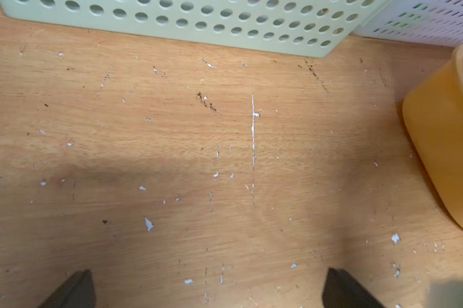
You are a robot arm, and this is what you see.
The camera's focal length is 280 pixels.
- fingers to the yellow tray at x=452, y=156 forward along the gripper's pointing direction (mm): 129
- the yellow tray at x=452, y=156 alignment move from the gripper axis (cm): right 20, then down 3
